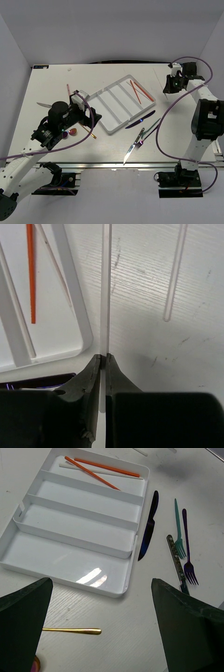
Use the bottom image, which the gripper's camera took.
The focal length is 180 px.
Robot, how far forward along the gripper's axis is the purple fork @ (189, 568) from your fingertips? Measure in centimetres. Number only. 17.6
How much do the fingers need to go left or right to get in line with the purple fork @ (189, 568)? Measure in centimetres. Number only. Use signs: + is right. +19.3
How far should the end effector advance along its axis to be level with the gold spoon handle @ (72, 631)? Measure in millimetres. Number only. 35
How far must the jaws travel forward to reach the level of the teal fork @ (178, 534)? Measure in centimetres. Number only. 25.8
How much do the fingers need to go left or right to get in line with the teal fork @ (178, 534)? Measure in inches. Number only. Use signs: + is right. +7.1
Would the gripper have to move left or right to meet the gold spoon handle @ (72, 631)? left
